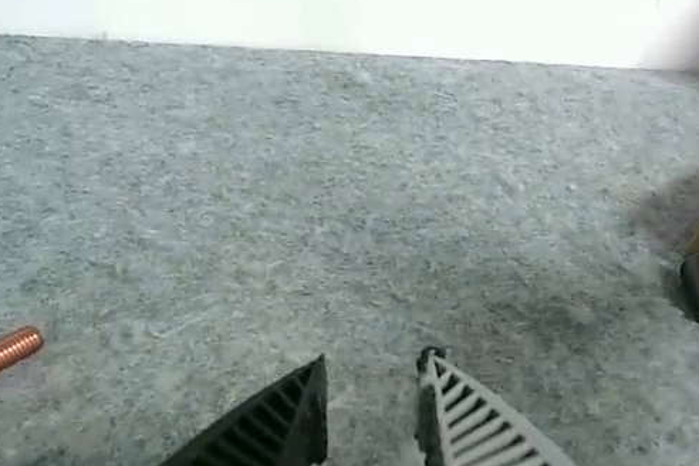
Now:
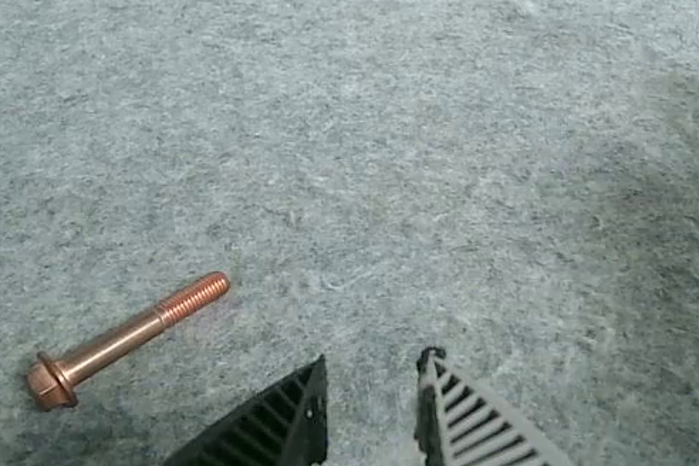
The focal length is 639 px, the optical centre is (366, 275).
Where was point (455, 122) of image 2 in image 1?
[293, 177]
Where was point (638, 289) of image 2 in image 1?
[468, 324]
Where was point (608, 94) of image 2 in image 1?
[438, 153]
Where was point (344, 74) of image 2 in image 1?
[181, 133]
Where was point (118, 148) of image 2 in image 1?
out of view
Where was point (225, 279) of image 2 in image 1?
[37, 334]
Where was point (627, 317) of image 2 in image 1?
[458, 350]
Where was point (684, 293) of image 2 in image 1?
[510, 326]
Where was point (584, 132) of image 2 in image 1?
[416, 186]
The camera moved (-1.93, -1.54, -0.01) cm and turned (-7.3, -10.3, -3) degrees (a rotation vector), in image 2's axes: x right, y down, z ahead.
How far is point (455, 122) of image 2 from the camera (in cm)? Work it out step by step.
In image 1: (293, 177)
Lens distortion: small
With the camera's turn undone = (293, 177) rotated by (7.3, 10.3, 3) degrees = (415, 91)
Parallax in x = 415 - 455 = -40 px
Pixels from centre = 415 - 366 = 49 px
Depth = (focal length * move right - pixels from centre * move ahead) / parallax = (639 * (-1.93) - 49 * (-0.01)) / (-40) = (-1233.27 - (-0.49)) / (-40) = -1232.78 / (-40) = 30.8 cm
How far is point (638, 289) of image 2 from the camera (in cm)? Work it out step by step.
In image 1: (468, 324)
Lens distortion: small
With the camera's turn undone = (468, 324) rotated by (7.3, 10.3, 3) degrees = (590, 251)
Parallax in x = 590 - 638 = -48 px
Pixels from centre = 590 - 366 = 224 px
Depth = (focal length * move right - pixels from centre * move ahead) / parallax = (639 * (-1.93) - 224 * (-0.01)) / (-48) = (-1233.27 - (-2.24)) / (-48) = -1231.03 / (-48) = 25.6 cm
